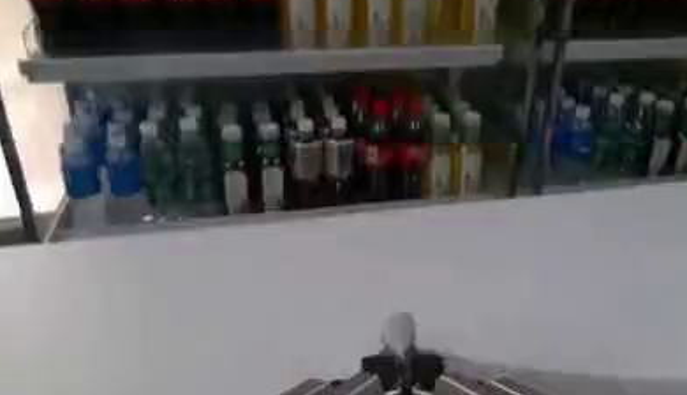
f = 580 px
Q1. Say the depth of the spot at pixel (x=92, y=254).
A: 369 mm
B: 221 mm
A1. A

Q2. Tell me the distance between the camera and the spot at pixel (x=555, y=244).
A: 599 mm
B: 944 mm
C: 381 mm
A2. C

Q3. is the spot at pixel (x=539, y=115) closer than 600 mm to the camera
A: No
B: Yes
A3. A

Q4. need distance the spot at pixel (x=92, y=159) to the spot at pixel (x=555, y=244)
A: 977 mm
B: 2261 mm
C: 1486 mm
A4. A

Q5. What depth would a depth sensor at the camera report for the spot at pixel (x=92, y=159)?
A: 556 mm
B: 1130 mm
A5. B

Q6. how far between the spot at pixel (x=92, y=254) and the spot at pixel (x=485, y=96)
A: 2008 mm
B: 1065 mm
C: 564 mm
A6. B

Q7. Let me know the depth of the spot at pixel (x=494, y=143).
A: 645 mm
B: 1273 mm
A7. B

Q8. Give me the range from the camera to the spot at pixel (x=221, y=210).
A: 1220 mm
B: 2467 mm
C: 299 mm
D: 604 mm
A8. A

